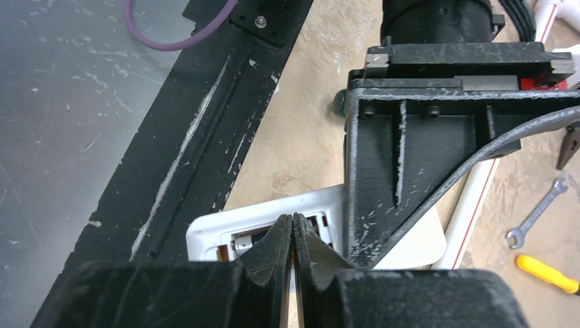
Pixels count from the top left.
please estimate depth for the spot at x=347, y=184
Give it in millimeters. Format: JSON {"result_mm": 139}
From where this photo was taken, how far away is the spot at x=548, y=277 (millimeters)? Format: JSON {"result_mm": 361}
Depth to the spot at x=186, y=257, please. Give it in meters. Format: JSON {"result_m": 0.290}
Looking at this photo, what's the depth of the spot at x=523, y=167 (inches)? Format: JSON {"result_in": 15.8}
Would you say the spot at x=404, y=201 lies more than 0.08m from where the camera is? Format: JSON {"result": true}
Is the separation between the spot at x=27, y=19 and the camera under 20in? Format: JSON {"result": true}
